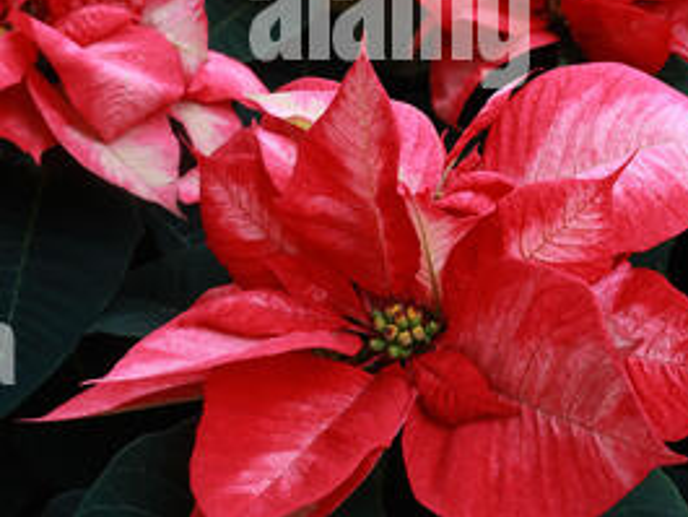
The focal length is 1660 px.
> What's the camera's distance to the red poinsettia flower at (440, 315)? Tell me briefly.
The camera is 62.9 cm from the red poinsettia flower at (440, 315).
> Range to the red petal at (208, 349)? Tell me briefly.
Its depth is about 58.9 cm.
